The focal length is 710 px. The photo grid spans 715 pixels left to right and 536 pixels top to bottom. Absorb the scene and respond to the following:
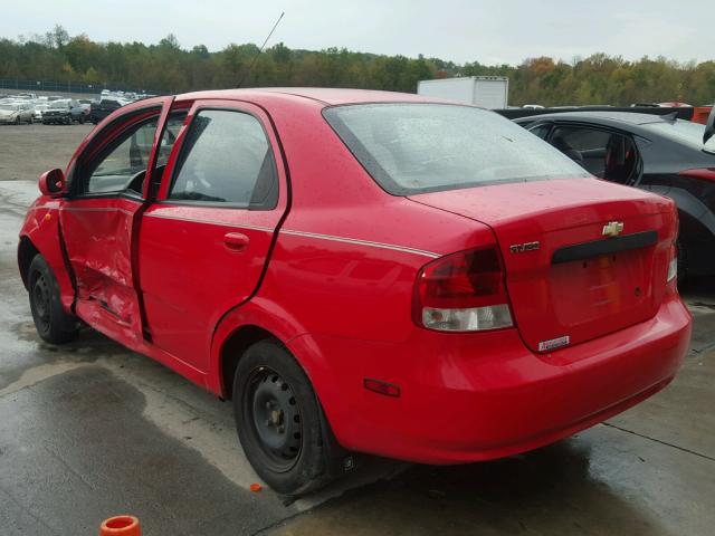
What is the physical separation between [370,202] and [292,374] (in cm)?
76

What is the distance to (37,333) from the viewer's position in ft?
17.7

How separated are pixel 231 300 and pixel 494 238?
1256 millimetres

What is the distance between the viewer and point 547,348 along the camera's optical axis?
250cm

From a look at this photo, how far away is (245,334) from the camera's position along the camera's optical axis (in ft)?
10.3

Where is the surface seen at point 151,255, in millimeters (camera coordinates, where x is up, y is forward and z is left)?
(66, 3656, 1064)

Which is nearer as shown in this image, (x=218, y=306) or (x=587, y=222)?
(x=587, y=222)

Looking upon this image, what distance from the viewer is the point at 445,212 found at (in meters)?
2.47

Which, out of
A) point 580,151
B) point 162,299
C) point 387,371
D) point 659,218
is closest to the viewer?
point 387,371

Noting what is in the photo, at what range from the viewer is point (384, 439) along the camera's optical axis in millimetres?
2523

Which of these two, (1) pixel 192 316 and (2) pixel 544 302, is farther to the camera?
(1) pixel 192 316

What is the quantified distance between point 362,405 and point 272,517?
28.7 inches

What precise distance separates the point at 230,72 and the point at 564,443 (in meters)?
4.55

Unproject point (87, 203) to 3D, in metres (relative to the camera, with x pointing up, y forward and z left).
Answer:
(0.40, 4.36, 1.66)

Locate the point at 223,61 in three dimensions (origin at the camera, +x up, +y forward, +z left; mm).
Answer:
(2121, 7289, 1374)

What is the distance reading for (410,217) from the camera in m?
2.49

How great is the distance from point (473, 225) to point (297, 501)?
1.45 m

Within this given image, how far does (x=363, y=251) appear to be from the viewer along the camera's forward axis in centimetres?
253

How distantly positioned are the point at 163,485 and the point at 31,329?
2.94 m

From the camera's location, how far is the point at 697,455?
11.2ft

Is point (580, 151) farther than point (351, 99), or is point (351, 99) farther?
point (580, 151)

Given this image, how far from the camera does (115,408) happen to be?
402 centimetres

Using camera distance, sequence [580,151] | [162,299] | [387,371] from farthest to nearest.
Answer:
[580,151], [162,299], [387,371]
